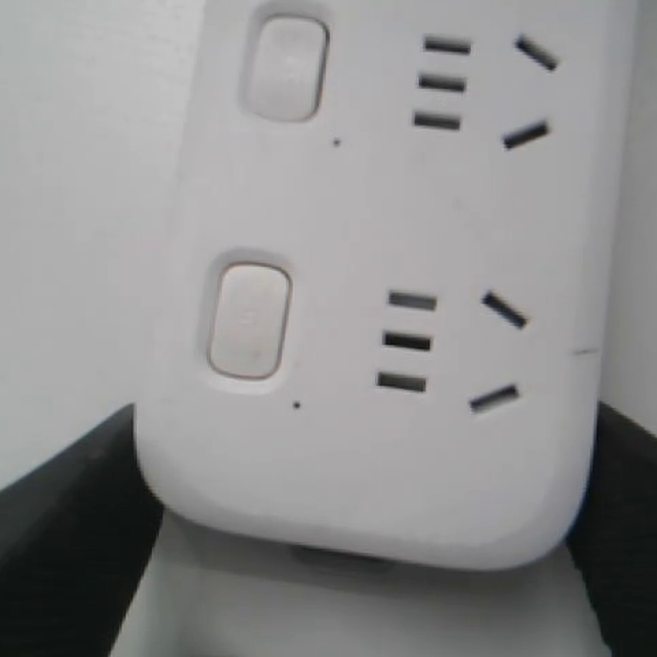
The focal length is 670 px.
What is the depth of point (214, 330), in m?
0.100
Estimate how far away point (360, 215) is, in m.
0.102
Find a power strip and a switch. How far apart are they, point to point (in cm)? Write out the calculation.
Power strip: at (377, 368), depth: about 9.8 cm
Switch: at (292, 44), depth: about 10.7 cm
Gap across the image: about 5.2 cm
Depth gap = 10.7 - 9.8 = 0.9 cm
Straight-line distance = sqrt(gap across the image^2 + depth gap^2) = sqrt(5.2^2 + 0.9^2) = 5.3 cm
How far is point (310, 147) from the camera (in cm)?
10.4
